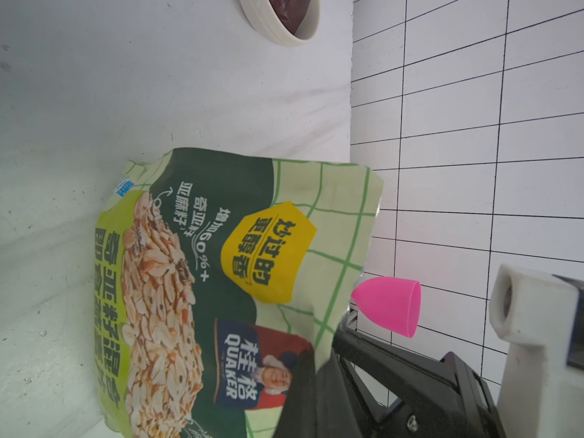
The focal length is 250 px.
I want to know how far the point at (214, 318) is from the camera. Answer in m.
0.108 m

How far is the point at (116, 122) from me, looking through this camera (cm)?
21.1 cm

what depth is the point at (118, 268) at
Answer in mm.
148 mm

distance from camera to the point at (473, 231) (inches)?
16.8 in

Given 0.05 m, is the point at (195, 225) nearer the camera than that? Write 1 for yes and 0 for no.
0

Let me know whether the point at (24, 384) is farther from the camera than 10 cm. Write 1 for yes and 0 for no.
1

